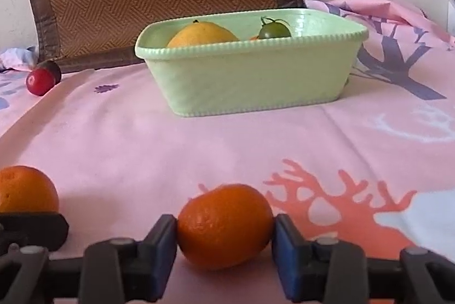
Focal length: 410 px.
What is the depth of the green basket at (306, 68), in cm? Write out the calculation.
Real size ≈ 14.5 cm
Opposite edges: (150, 70), (357, 51)
Apparent size = sqrt((357 - 150)^2 + (70 - 51)^2) = 208 px
Distance from the camera = focal length * real size / apparent size = 410 * 14.5 / 208 = 28.6 cm
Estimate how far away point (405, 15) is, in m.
0.506
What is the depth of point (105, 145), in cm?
26.0
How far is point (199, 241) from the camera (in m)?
0.131
